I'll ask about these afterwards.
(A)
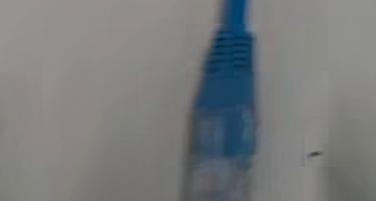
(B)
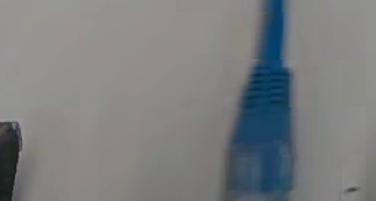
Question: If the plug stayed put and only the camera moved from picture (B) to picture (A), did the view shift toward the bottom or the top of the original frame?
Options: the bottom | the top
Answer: the bottom

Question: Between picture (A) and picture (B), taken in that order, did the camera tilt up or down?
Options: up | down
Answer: up

